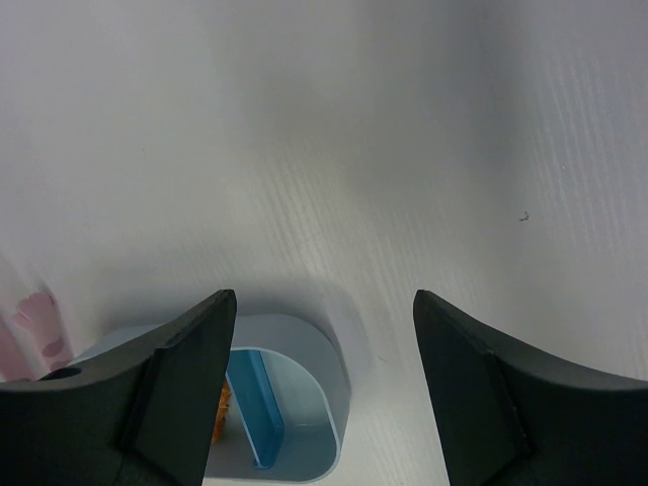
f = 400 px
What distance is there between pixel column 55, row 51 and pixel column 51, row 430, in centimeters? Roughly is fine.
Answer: 24 centimeters or so.
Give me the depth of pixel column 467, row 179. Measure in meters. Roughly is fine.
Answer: Approximately 0.19 meters.
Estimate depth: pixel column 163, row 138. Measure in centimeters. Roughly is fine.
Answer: 22 centimeters.
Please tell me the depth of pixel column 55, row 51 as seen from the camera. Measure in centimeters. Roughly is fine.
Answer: Roughly 22 centimeters from the viewpoint.
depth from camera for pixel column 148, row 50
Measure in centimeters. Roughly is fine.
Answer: Pixel column 148, row 50 sits about 20 centimeters away.
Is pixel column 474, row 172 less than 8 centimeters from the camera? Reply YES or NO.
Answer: NO
